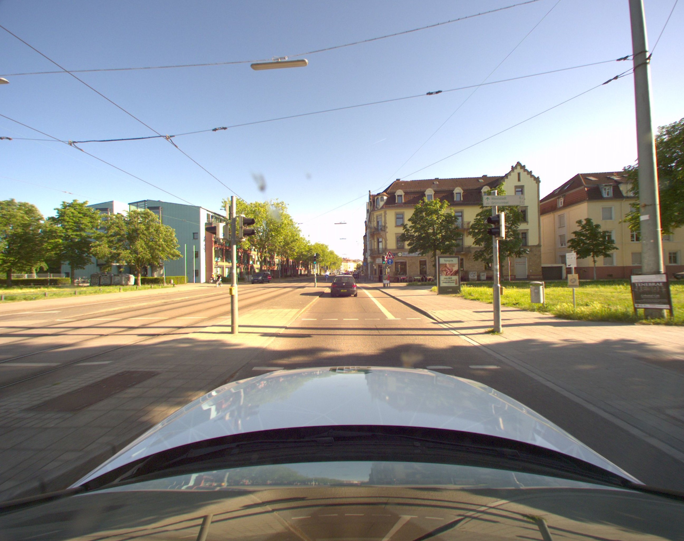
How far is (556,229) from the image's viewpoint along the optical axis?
43.5 meters

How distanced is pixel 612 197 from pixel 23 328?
2241 inches

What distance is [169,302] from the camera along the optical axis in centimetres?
1439

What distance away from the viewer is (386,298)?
14907 millimetres

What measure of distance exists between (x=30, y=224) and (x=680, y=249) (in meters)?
85.8

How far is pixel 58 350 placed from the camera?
5.42 metres

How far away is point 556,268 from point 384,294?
113 feet

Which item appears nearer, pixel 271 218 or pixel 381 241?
pixel 381 241

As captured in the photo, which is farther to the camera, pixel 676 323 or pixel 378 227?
pixel 378 227

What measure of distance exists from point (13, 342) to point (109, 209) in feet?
176

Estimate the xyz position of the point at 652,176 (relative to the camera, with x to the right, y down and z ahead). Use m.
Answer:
(7.98, -2.39, 6.67)

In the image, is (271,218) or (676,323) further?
(271,218)

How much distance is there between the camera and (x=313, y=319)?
28.0ft

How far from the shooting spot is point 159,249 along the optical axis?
2909 centimetres

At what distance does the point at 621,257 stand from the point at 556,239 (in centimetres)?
848

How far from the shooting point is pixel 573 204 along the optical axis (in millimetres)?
39534

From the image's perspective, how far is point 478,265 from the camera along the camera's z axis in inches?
1519

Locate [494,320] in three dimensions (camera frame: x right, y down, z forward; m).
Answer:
(4.42, 1.51, 7.68)

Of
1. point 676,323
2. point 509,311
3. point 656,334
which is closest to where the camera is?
point 656,334

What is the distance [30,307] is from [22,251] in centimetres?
2487

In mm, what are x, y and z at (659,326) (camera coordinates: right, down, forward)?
(7419, 1334, 6077)

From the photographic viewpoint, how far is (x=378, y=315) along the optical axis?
30.6 ft

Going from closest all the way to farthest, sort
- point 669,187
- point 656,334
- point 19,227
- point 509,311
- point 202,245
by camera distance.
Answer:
point 656,334, point 509,311, point 669,187, point 19,227, point 202,245
